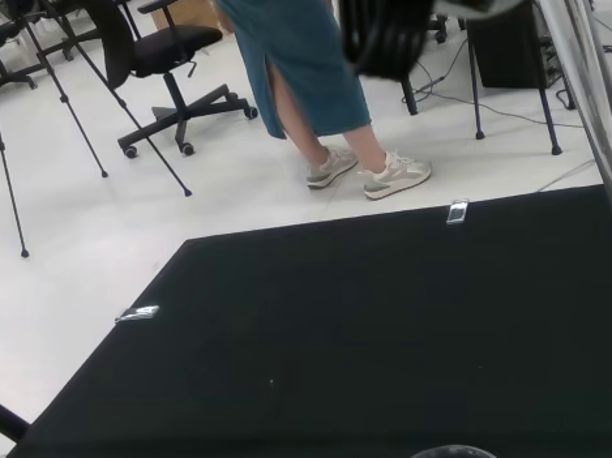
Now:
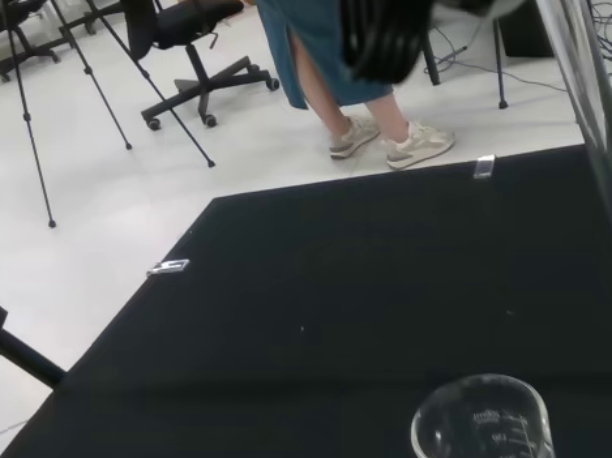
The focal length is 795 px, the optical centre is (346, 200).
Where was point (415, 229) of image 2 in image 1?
[388, 276]
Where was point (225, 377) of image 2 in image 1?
[191, 433]
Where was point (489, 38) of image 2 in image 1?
[466, 68]
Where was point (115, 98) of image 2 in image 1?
[91, 126]
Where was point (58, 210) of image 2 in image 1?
[31, 240]
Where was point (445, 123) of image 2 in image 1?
[423, 153]
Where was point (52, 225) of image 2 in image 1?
[25, 255]
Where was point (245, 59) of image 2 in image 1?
[224, 87]
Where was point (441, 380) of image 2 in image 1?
[412, 438]
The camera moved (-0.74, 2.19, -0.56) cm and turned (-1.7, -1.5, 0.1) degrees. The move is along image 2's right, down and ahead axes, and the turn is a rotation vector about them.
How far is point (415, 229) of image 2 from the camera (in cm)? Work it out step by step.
In image 1: (388, 276)
Lens distortion: small
Without the rotation = (388, 276) rotated by (1.7, 1.5, -0.1) degrees = (409, 252)
Shift in y = 252 − 229 = 23 px
Pixels from centre = 252 − 200 = 52 px
Depth = (focal length × move down − pixels from centre × move ahead) / shift = (795 × 2.19 − 52 × (-0.56)) / 23 = (1741.05 − (-29.12)) / 23 = 1770.17 / 23 = 77.0 cm
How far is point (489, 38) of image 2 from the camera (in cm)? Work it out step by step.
In image 1: (466, 68)
Lens distortion: small
Without the rotation = (466, 68) rotated by (1.7, 1.5, -0.1) degrees = (488, 43)
Shift in y = 43 − 38 = 5 px, too small to triangulate
Depth ≈ 341.6 cm
